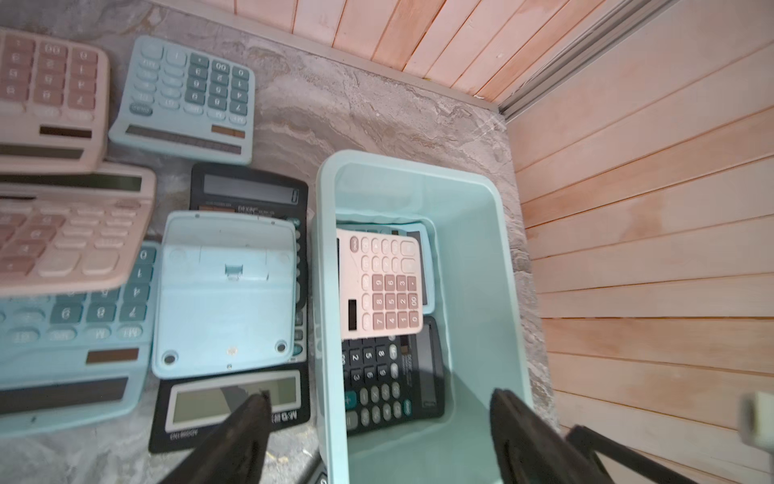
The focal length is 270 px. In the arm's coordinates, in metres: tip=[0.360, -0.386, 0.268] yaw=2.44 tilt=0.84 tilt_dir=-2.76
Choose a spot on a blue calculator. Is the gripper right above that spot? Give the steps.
Blue calculator: at (76, 340)
Where the gripper would land: (285, 348)
Error right in the picture ≈ -0.162 m
Error up in the picture ≈ 0.011 m
Picture right, in the arm's axes = (cos(yaw), sin(yaw)) = (cos(2.44), sin(2.44)) = (-0.764, 0.645)
Picture up, in the arm's axes = (-sin(yaw), cos(yaw)) = (-0.645, -0.764)
Move = error right × picture right + error up × picture up = -0.162 × (-0.764, 0.645) + 0.011 × (-0.645, -0.764) = (0.117, -0.113) m
Target = tip + move = (0.360, -0.386) + (0.117, -0.113) = (0.477, -0.499) m
Distance to move = √(0.117² + (-0.113)²) = 0.163 m
Lined up (within 0.02 m)? 0.163 ≥ 0.02, so no
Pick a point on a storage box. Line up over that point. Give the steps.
Storage box: at (372, 188)
Where the gripper would land: (285, 348)
Error right in the picture ≈ 0.065 m
Error up in the picture ≈ 0.149 m
Picture right, in the arm's axes = (cos(yaw), sin(yaw)) = (cos(2.44), sin(2.44)) = (-0.764, 0.645)
Picture up, in the arm's axes = (-sin(yaw), cos(yaw)) = (-0.645, -0.764)
Move = error right × picture right + error up × picture up = 0.065 × (-0.764, 0.645) + 0.149 × (-0.645, -0.764) = (-0.146, -0.072) m
Target = tip + move = (0.360, -0.386) + (-0.146, -0.072) = (0.214, -0.458) m
Distance to move = √((-0.146)² + (-0.072)²) = 0.163 m
Lined up before the move (within 0.02 m)? 0.163 ≥ 0.02, so no
